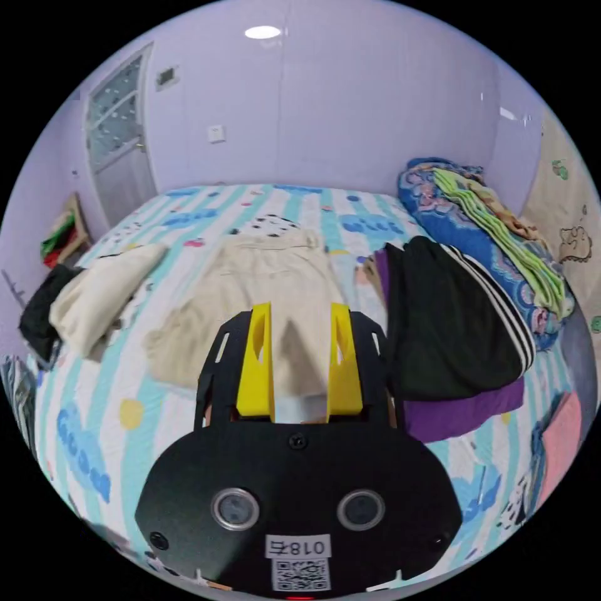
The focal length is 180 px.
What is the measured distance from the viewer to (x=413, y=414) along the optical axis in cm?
19.5

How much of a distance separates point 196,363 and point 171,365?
0.056 meters

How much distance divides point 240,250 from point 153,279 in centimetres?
25.0

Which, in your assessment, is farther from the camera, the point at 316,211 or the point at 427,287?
the point at 316,211

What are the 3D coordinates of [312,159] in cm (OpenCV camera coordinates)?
(5.3, -78.1, 74.6)

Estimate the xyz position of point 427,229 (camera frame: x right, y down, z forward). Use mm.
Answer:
(509, -314, 571)

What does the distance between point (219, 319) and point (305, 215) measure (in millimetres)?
486

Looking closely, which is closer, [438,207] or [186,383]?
[186,383]

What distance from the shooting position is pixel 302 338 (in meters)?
0.281

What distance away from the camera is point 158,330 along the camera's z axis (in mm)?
281

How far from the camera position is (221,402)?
0.060 meters

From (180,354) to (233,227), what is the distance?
423 mm

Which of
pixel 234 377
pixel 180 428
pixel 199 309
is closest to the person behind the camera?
pixel 234 377

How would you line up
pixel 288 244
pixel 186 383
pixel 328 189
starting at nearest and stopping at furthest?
pixel 186 383 < pixel 288 244 < pixel 328 189

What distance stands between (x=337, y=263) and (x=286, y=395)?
29.6 cm

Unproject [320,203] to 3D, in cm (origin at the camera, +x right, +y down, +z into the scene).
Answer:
(7.5, -42.7, 66.0)

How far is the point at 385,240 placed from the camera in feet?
1.662

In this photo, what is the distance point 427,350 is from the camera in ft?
0.705

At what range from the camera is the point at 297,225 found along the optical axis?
0.536m

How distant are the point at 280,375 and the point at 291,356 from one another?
1.33 inches

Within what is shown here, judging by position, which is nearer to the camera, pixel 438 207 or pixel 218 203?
pixel 438 207

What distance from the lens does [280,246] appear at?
1.421 feet

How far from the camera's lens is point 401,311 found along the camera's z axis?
0.851 feet
